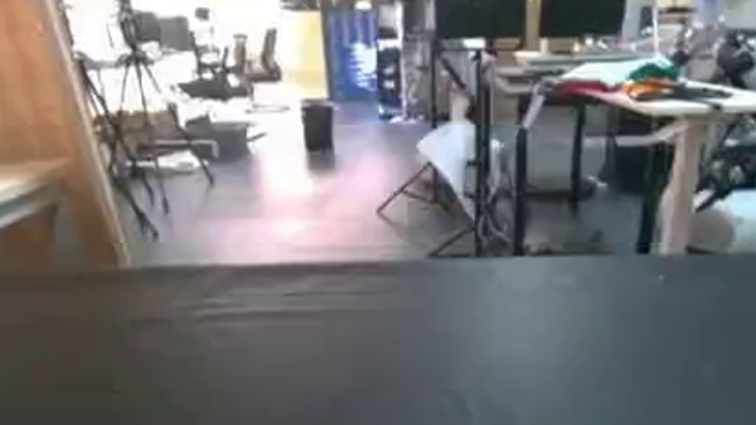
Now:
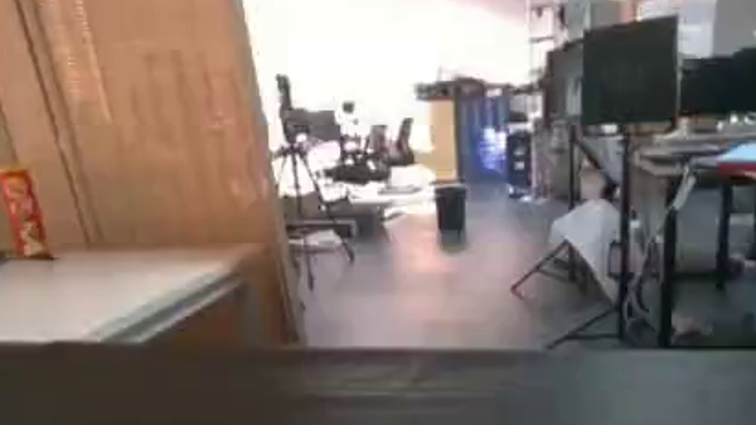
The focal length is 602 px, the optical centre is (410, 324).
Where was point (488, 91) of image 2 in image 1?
[357, 2]
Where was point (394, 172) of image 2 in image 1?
[258, 88]
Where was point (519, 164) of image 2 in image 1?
[389, 83]
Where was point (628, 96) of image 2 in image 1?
[480, 11]
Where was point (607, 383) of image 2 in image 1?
[393, 289]
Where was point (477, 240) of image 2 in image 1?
[346, 161]
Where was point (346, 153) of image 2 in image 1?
[203, 66]
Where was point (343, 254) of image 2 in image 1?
[202, 177]
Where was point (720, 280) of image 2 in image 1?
[573, 200]
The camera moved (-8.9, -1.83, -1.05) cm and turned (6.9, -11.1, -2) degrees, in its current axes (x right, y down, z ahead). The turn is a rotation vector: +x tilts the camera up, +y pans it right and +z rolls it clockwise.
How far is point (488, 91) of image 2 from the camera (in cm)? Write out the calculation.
Match in image 1: (357, 2)
Lens distortion: small
Without the rotation = (357, 2) rotated by (-6.9, 11.1, 2) degrees = (483, 90)
Disparity in x = 483 − 488 = -5 px, too small to triangulate
Depth by eye ≈ 653.9 cm
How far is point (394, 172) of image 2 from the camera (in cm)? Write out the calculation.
Match in image 1: (258, 88)
Lens distortion: small
Without the rotation = (258, 88) rotated by (-6.9, 11.1, 2) degrees = (388, 171)
Disparity in x = 388 − 394 = -6 px, too small to triangulate
Depth by eye ≈ 654.8 cm
